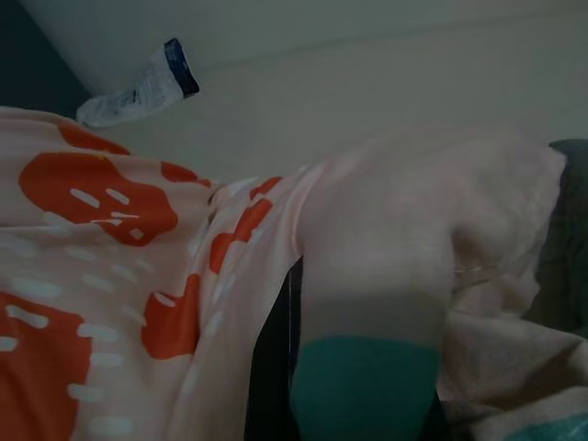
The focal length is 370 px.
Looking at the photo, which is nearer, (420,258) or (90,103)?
(420,258)

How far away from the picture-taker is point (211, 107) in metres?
0.824

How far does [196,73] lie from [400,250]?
3.286ft

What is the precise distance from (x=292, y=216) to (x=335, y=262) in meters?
0.057

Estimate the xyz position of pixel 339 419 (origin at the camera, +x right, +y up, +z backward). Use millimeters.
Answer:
(8, -32, -60)

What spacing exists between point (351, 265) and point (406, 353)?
1.7 centimetres

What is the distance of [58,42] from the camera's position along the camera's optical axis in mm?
920

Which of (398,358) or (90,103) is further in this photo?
(90,103)

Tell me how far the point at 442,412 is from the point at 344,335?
0.79 inches

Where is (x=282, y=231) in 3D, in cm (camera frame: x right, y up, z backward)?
(-0.3, -0.3, -12.7)

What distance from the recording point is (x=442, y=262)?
0.218 feet

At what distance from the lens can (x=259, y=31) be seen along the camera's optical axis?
877mm

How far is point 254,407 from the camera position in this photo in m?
0.066

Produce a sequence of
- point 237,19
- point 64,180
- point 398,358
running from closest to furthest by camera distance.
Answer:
point 398,358 → point 64,180 → point 237,19

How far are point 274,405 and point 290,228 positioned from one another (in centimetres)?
6.6

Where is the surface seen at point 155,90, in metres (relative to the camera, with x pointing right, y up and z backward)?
(-0.336, 0.327, -0.914)

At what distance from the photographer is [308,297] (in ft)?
0.232

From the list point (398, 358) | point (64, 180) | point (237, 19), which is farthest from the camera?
point (237, 19)

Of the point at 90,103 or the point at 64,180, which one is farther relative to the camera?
the point at 90,103

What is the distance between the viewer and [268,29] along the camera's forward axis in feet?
2.859

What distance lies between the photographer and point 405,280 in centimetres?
6.4

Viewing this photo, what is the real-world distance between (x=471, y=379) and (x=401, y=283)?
0.047m

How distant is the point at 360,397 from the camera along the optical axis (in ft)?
0.200
